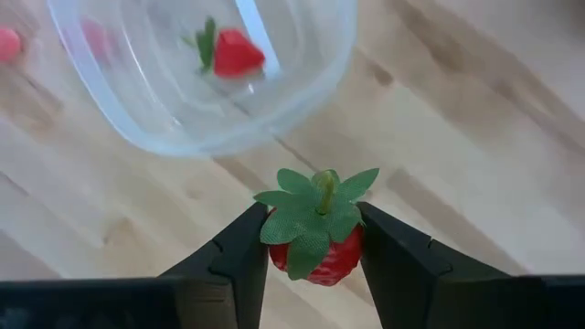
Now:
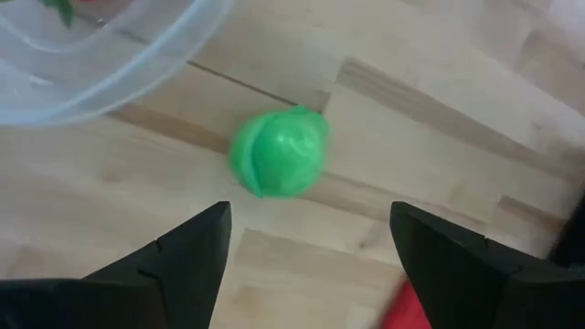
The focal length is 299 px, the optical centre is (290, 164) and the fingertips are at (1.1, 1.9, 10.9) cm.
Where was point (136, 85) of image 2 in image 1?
[240, 145]
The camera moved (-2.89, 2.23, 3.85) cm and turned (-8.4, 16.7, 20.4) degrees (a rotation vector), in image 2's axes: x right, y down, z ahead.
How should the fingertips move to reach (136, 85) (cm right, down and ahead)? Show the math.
In image 1: (240, 145)
Lens distortion: small
Without the rotation = (240, 145) rotated by (8.4, -16.7, -20.4) degrees = (131, 134)
Shift in y = 134 - 85 = 49 px
Pixels from centre = 134 - 164 = -30 px
Depth = (focal length * move down - pixels from centre * move ahead) / shift = (299 * 2.23 - (-30) * 3.85) / 49 = (666.77 - (-115.5)) / 49 = 782.27 / 49 = 16.0 cm
Right of the camera = (x - centre x) * depth / focal length = (136 - 290) * 16.0 / 299 = -8.2 cm
Down from the camera = (y - centre y) * depth / focal length = (85 - 164) * 16.0 / 299 = -4.2 cm
From the fingertips = (right, down, depth) - fingertips = (-8.2, -4.2, 16.0) - (1.1, 1.9, 10.9) = (-9.3, -6.1, 5.1) cm
If I closed now, would that point be between the fingertips? no
